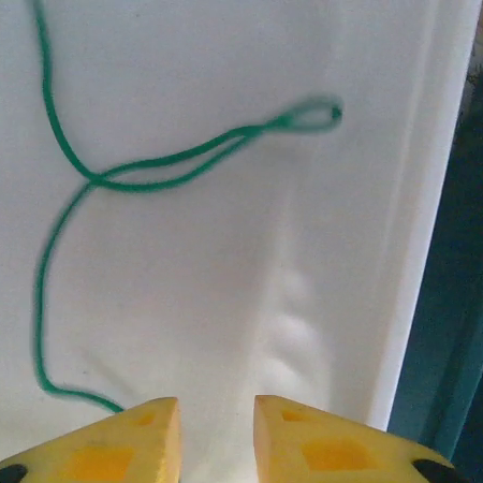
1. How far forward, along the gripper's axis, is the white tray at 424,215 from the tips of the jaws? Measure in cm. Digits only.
7
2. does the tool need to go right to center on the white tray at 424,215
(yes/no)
Yes.
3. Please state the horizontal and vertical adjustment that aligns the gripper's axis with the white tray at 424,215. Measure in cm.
right 8, then up 2
